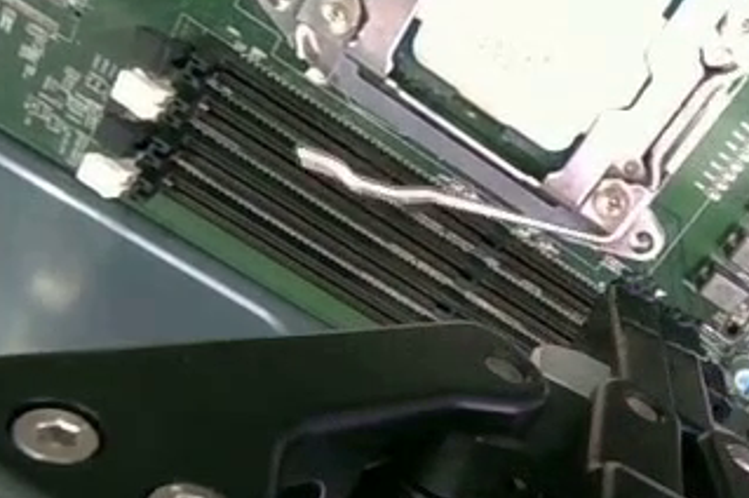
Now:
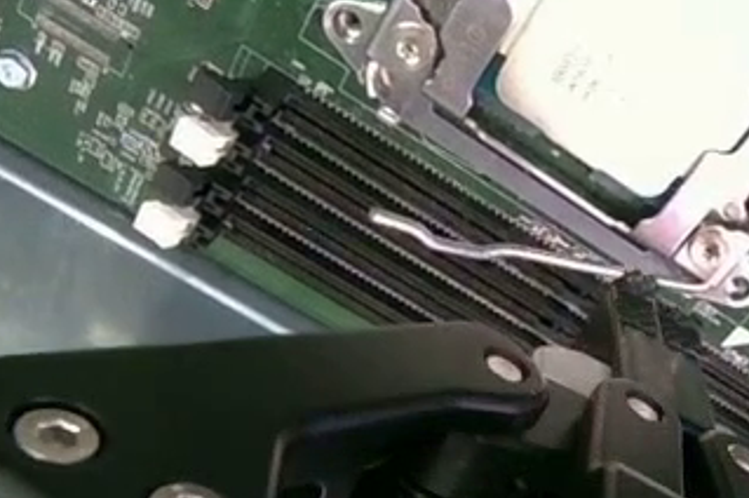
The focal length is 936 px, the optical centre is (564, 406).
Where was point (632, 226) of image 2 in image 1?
[540, 180]
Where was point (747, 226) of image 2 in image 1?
[645, 180]
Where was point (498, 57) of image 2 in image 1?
[415, 22]
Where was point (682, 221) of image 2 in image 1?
[585, 175]
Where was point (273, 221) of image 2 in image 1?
[210, 181]
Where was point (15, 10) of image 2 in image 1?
out of view
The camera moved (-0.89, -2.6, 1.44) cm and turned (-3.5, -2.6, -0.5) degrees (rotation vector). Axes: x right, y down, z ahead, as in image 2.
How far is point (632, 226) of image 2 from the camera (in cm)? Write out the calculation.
Match in image 1: (540, 180)
Lens distortion: small
With the camera's turn undone = (540, 180) rotated by (3.5, 2.6, 0.5) degrees = (585, 119)
Shift in y = 119 - 226 = -107 px
Pixels from centre = 119 - 406 = -287 px
Depth = (focal length * move down - pixels from centre * move ahead) / shift = (936 * (-2.6) - (-287) * 1.44) / (-107) = (-2433.6 - (-413.28)) / (-107) = -2020.32 / (-107) = 18.9 cm
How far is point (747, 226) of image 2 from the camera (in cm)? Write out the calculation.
Match in image 1: (645, 180)
Lens distortion: small
With the camera's turn undone = (645, 180) rotated by (3.5, 2.6, 0.5) degrees = (692, 118)
Shift in y = 118 - 226 = -108 px
Pixels from centre = 118 - 406 = -288 px
Depth = (focal length * move down - pixels from centre * move ahead) / shift = (936 * (-2.6) - (-288) * 1.44) / (-108) = (-2433.6 - (-414.72)) / (-108) = -2018.88 / (-108) = 18.7 cm
